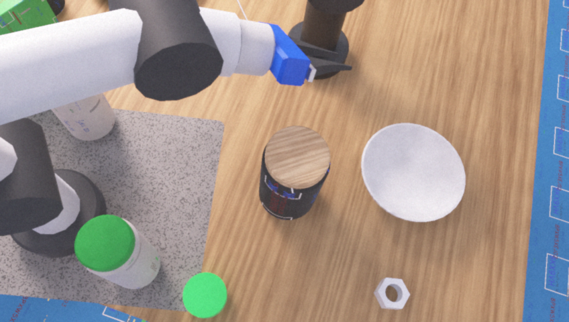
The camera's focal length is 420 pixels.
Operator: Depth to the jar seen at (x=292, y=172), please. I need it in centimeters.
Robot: 49.1 cm
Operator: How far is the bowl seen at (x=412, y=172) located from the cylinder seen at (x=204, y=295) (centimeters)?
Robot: 36.3 cm
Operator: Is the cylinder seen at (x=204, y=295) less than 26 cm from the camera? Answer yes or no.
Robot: no
